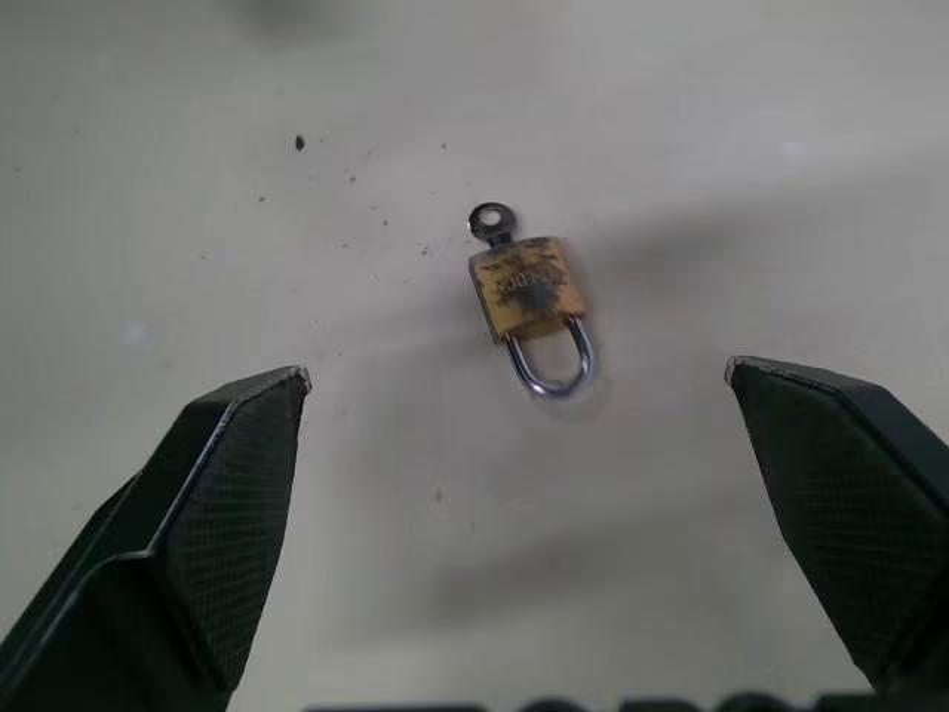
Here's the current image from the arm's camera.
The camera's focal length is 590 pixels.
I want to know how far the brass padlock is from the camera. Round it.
14 centimeters

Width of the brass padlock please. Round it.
2 centimeters

